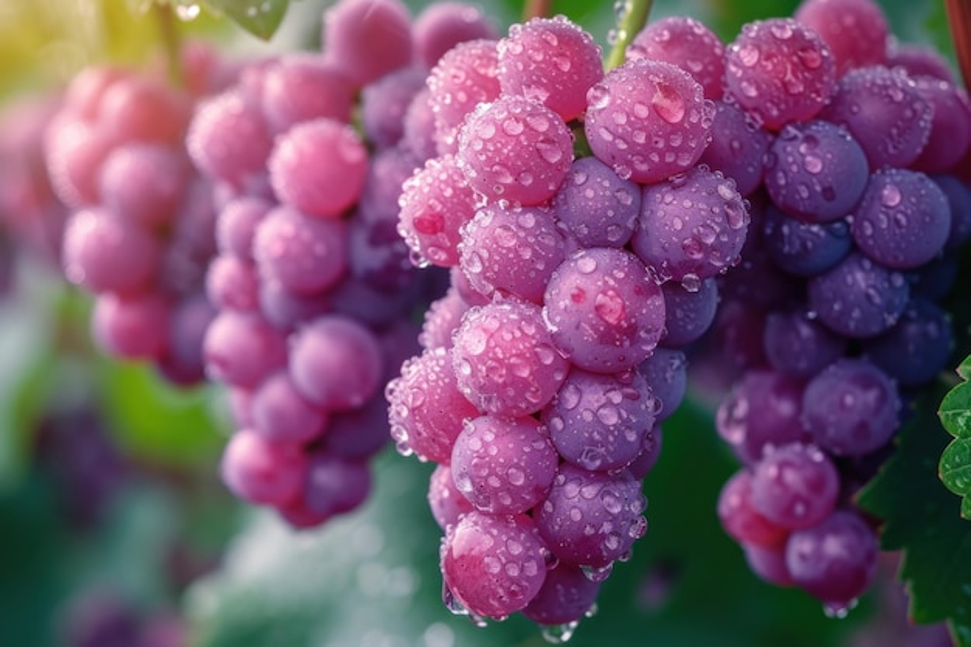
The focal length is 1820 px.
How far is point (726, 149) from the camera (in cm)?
32.0
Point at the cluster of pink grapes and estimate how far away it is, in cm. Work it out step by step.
Location: (559, 300)
Edge pixels: (512, 612), (596, 44)
Span in the image = sqrt((596 - 512)**2 + (612 - 44)**2) = 574 px
Physical span ~ 9.3 cm
Distance = focal length * physical span / span in the image = 1820 * 9.3 / 574 = 29.5 cm
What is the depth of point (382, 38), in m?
0.391
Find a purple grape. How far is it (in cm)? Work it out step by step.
Location: (647, 120)
Edge pixels: (587, 114), (711, 126)
Span in the image = sqrt((711 - 587)**2 + (126 - 114)**2) = 125 px
Physical span ~ 2.0 cm
Distance = focal length * physical span / span in the image = 1820 * 2.0 / 125 = 29.1 cm
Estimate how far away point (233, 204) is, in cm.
40.2
